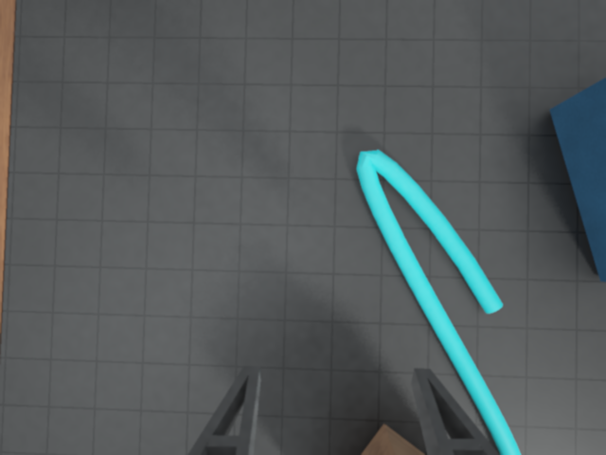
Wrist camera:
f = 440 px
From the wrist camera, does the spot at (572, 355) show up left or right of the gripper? right
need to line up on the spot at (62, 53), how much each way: 0.096 m to the left and 0.069 m up
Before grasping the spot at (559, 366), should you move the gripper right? yes
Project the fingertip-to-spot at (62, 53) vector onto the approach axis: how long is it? 0.085 m
